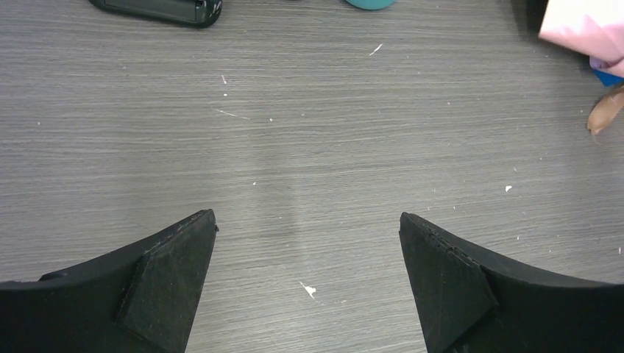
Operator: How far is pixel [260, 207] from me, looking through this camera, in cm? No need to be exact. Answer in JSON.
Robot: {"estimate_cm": 34}
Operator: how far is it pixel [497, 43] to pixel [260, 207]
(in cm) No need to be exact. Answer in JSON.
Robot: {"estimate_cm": 39}
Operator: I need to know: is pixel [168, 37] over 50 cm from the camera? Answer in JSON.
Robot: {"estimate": false}
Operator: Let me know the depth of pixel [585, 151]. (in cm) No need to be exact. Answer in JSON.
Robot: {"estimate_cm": 43}
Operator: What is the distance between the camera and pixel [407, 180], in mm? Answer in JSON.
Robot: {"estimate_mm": 375}
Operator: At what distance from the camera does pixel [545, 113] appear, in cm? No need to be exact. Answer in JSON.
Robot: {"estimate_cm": 43}
